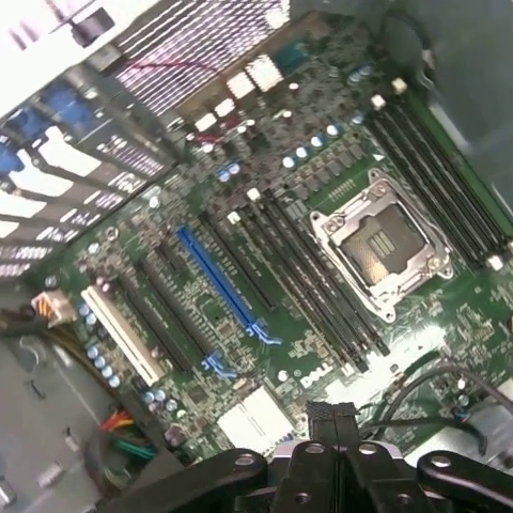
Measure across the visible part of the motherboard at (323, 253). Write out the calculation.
Real size ≈ 31.9 cm
Endpoints: (120, 390), (465, 159)
Size in the image = sqrt((465 - 120)^2 + (390 - 159)^2) = 415 px
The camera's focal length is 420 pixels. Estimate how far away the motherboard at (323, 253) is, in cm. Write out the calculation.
Distance = focal length * real size / size in the image = 420 * 31.9 / 415 = 32.3 cm
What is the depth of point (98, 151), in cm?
23.3
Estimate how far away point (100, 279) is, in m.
0.310
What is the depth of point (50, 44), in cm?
17.2
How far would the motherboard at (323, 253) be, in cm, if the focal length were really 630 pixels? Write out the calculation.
Distance = focal length * real size / size in the image = 630 * 31.9 / 415 = 48.4 cm
